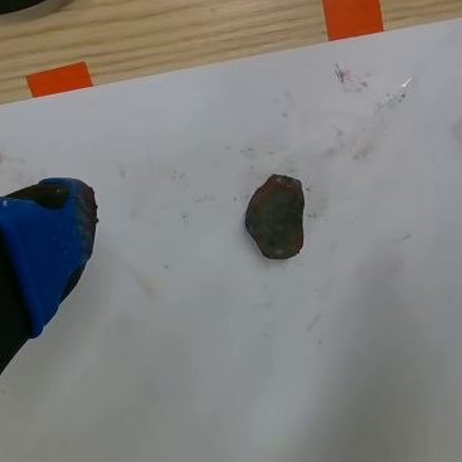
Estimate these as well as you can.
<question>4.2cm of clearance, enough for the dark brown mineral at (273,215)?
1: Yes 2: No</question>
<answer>1: Yes</answer>
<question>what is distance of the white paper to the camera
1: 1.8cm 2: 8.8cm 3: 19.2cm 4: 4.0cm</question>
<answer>3: 19.2cm</answer>
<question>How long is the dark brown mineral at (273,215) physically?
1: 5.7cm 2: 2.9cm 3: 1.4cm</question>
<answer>2: 2.9cm</answer>
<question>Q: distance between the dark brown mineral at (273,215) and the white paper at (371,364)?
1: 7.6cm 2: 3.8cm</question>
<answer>1: 7.6cm</answer>
